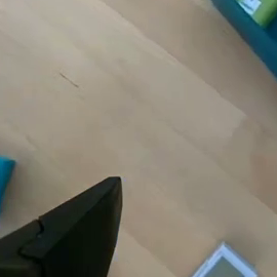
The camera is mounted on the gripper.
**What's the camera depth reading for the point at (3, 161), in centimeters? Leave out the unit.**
30.4

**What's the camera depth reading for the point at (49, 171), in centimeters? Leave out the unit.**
30.7

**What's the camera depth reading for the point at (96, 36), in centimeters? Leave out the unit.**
30.3

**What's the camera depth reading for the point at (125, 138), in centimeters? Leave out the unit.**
29.1

